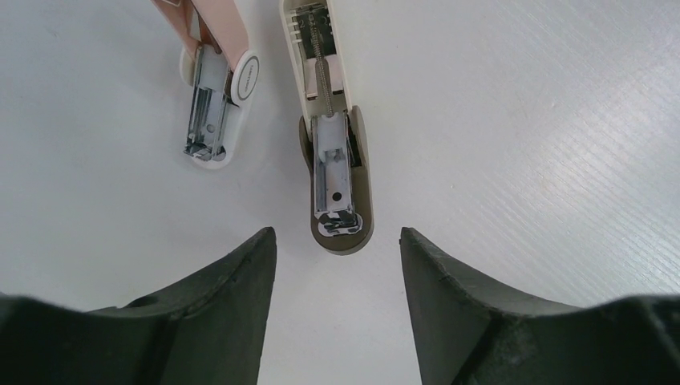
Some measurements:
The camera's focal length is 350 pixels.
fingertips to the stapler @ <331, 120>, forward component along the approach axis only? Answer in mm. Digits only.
42
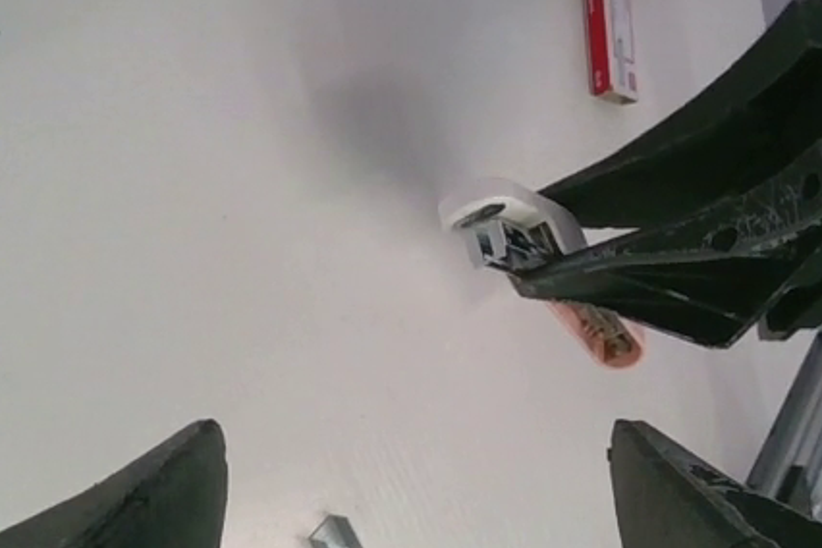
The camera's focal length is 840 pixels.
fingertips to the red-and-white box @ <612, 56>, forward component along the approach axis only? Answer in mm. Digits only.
318
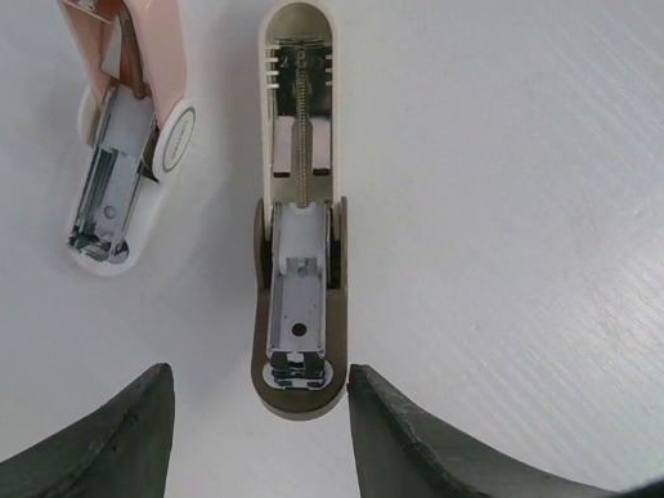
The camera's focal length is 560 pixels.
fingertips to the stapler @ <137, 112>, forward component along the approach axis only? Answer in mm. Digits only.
65
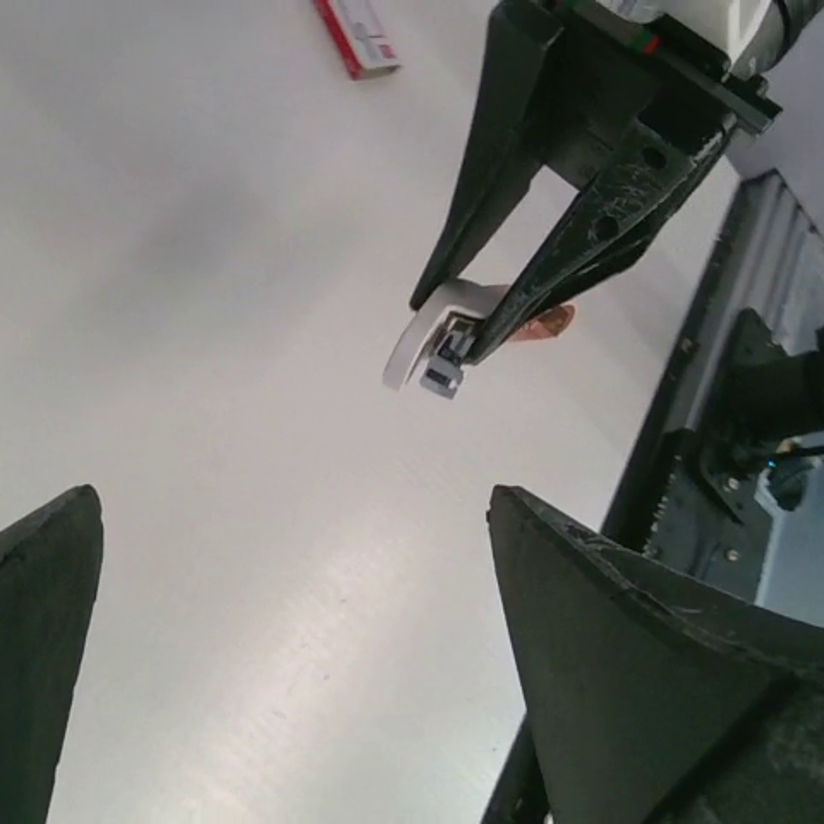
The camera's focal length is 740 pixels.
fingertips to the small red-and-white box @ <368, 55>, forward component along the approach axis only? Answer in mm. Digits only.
385
